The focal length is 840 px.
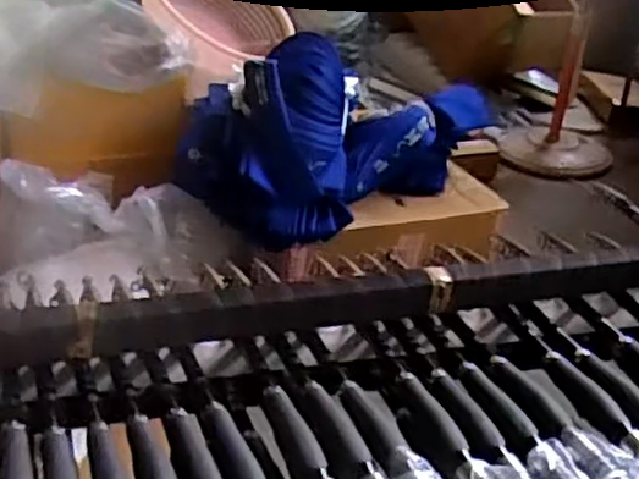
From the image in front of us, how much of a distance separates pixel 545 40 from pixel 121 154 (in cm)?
150.1

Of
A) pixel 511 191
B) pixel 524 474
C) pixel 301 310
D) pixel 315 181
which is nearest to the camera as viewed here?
pixel 524 474

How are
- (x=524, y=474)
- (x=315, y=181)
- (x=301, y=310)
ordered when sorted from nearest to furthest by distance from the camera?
(x=524, y=474), (x=301, y=310), (x=315, y=181)

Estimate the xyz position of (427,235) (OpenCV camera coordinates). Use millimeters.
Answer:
(206, -8, 1594)

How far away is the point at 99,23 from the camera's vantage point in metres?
1.69

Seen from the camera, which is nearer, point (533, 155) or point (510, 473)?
point (510, 473)

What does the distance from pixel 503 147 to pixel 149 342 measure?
2.09m

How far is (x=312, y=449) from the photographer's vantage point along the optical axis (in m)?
0.61

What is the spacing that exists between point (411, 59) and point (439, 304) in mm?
2118

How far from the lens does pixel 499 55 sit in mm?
2751

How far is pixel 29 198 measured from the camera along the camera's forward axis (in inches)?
60.70

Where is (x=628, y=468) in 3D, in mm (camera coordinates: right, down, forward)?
(223, 165, 598)

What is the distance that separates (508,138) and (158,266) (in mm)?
1423

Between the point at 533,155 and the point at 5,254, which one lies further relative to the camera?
the point at 533,155

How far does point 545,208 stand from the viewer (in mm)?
2535

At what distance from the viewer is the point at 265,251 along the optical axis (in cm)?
153.5

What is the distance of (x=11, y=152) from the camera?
1646mm

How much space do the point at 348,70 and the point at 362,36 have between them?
116 millimetres

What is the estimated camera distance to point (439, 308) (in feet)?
2.53

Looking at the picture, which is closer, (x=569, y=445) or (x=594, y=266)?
(x=569, y=445)

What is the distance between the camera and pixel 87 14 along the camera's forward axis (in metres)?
1.68

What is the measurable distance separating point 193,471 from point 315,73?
1.11 meters

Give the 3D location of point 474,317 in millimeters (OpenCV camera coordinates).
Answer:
(151, 75, 809)
